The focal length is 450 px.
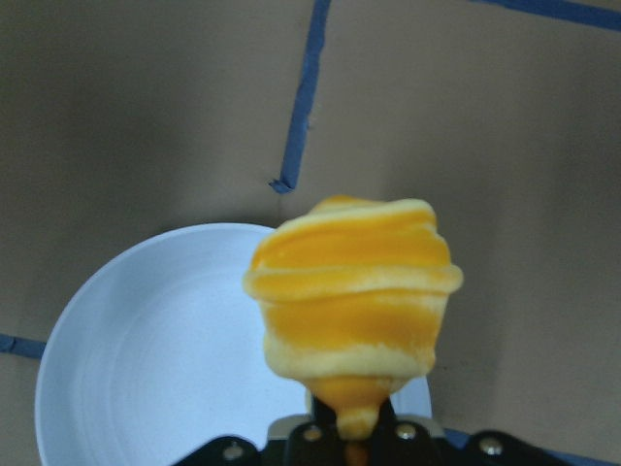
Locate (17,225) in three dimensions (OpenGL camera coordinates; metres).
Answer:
(-0.165, 0.005, -0.252)

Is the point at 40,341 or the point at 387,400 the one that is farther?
the point at 40,341

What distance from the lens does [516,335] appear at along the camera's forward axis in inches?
9.64

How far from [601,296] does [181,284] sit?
0.227m

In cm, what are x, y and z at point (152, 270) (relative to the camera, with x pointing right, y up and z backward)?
(-8.3, -1.9, -23.5)

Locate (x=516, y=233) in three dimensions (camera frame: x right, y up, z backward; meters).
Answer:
(0.111, 0.001, -0.243)

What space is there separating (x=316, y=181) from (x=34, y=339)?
184mm

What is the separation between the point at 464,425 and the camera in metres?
0.247

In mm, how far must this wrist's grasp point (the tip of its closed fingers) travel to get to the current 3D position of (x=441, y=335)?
104

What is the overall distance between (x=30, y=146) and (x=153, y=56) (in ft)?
0.280

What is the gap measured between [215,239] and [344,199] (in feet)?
0.378

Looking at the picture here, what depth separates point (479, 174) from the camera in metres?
0.243

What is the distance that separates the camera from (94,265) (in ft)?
0.828

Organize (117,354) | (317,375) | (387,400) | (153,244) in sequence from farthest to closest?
(117,354) > (153,244) > (387,400) > (317,375)

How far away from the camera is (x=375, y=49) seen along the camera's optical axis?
24.2cm

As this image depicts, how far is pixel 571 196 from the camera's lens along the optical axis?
0.242 m

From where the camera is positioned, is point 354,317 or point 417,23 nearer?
point 354,317

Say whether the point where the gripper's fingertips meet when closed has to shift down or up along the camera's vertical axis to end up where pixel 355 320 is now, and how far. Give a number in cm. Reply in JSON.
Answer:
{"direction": "up", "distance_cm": 3.6}

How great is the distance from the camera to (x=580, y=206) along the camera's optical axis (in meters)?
0.242

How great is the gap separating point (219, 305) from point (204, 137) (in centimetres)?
9.2

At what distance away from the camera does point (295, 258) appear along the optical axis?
119 millimetres

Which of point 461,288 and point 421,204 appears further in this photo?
point 461,288

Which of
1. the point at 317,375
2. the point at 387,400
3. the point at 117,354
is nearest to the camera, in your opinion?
the point at 317,375

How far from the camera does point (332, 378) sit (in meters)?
0.110

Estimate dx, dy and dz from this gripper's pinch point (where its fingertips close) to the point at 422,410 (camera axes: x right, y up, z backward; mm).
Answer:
(42, -28, -60)

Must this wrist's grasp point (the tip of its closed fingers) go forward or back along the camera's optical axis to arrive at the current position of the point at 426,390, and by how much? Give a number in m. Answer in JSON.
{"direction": "forward", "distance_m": 0.065}

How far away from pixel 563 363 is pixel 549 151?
0.115m
